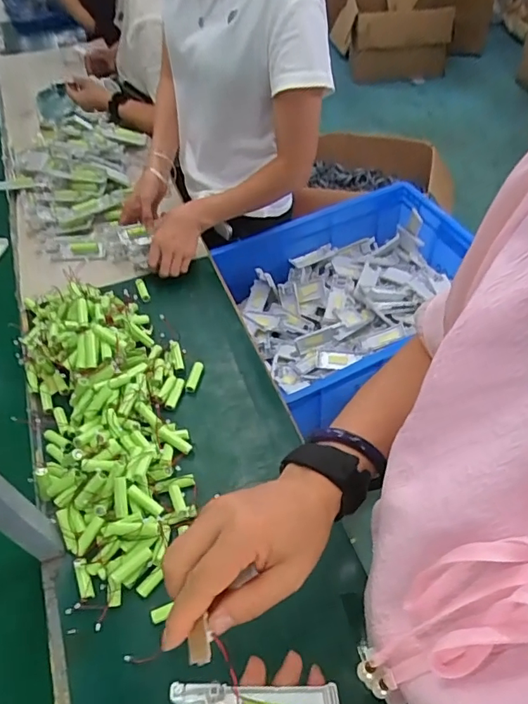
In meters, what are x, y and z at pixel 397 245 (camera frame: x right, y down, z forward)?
(0.302, -0.228, 1.129)

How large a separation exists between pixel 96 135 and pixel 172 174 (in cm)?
31.2

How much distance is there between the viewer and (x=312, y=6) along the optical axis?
718 millimetres

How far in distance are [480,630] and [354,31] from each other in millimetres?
2790

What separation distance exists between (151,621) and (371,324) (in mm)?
658

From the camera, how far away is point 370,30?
2504 millimetres

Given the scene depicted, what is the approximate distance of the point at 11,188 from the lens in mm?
1233

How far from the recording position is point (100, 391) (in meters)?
0.70

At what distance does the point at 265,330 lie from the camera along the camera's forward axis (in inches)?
40.95

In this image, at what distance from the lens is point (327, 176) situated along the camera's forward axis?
195.9cm

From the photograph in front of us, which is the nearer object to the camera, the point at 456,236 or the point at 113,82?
the point at 456,236

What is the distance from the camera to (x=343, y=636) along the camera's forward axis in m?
0.49

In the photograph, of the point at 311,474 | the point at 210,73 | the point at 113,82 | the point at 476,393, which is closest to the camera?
the point at 476,393

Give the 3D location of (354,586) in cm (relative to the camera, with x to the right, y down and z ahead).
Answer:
(10.2, 26.2, 51.2)

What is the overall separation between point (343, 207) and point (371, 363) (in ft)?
1.33

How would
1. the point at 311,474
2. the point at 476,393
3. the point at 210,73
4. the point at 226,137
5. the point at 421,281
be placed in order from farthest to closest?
the point at 421,281, the point at 226,137, the point at 210,73, the point at 311,474, the point at 476,393

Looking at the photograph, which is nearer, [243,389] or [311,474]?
[311,474]

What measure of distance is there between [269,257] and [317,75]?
14.95 inches

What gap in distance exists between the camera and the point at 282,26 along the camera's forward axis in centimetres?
72.6

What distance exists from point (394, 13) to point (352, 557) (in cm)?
266.9

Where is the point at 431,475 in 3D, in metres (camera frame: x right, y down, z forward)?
(0.093, 0.069, 0.259)

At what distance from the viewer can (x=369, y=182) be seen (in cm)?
199.8

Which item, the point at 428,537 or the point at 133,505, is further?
the point at 133,505
